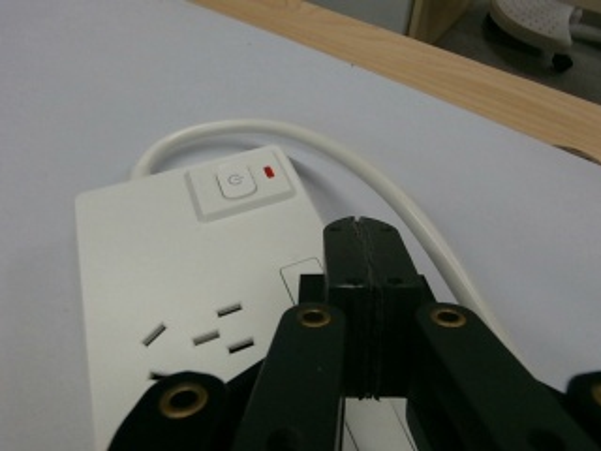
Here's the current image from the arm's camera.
**How wide is the switch at (235, 181), for grasping purposes? (Unit: centimeters) Just the number.**
1.2

**How far away does the switch at (235, 181) sit from the point where this was shot? (Unit: centimeters) Just the number.**
16.0

